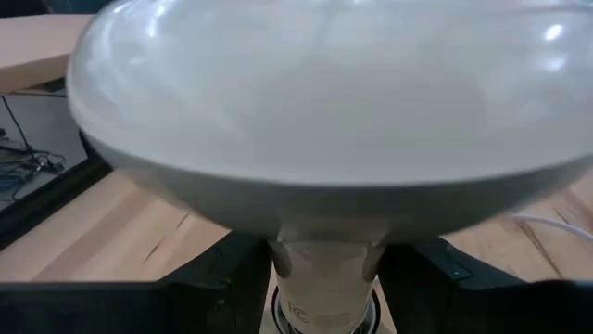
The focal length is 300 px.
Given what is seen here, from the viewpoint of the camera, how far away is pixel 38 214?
27.8cm

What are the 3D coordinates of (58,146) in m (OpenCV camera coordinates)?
(-1.660, -0.164, 2.052)

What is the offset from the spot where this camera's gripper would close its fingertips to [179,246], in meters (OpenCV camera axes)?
(-0.110, 0.045, 0.141)

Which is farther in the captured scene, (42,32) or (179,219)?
(42,32)

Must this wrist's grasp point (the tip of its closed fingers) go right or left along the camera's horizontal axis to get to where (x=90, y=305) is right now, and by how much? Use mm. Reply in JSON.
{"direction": "left", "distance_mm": 35}

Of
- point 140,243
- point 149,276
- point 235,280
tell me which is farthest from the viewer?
point 140,243

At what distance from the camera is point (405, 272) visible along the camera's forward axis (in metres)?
0.08

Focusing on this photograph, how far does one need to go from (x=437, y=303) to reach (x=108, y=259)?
25.8cm

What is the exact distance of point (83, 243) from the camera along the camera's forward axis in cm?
25.5

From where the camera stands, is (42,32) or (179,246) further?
(42,32)

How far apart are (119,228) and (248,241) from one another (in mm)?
249

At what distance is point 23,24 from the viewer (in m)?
0.70

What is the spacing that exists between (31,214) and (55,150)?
220.6 cm

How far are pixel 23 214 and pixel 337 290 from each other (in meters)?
0.32

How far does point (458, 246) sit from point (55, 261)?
1.069 feet

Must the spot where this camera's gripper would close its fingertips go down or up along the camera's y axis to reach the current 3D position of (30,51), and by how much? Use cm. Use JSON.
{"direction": "up", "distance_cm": 18.0}

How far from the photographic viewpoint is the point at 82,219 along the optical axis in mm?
282

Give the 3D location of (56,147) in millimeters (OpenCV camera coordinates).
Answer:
(-1657, -149, 2025)

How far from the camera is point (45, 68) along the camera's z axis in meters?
0.37

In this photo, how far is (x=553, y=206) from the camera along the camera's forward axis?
279 mm

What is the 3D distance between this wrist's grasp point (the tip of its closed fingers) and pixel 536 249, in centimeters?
22.6

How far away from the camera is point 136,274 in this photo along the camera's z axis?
0.745ft

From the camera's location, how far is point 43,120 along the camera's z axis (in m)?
2.42

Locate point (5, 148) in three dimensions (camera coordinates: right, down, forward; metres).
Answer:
(-1.965, -0.140, 1.987)

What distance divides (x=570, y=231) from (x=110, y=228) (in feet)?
1.32

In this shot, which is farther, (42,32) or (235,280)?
(42,32)

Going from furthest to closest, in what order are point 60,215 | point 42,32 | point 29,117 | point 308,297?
point 29,117 > point 42,32 > point 60,215 > point 308,297
